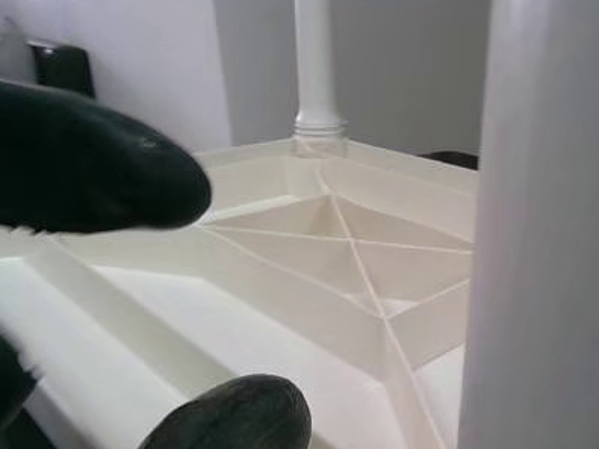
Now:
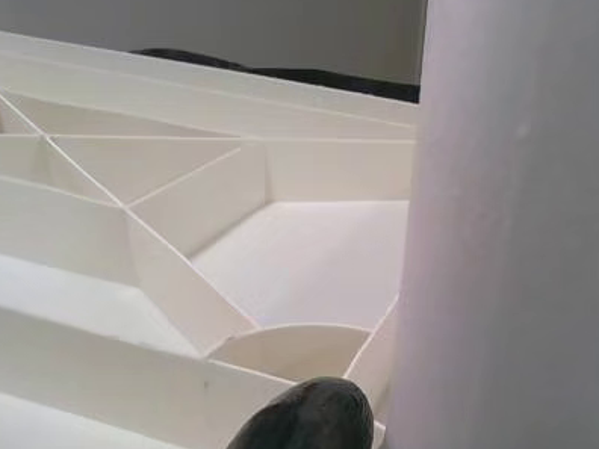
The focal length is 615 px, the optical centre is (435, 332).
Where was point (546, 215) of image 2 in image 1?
out of view
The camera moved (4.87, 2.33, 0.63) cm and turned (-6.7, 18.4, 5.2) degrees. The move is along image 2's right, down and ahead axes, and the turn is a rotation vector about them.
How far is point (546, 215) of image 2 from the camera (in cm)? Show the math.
Same point in image 1: out of view, so can't triangulate
Depth ≈ 5.5 cm
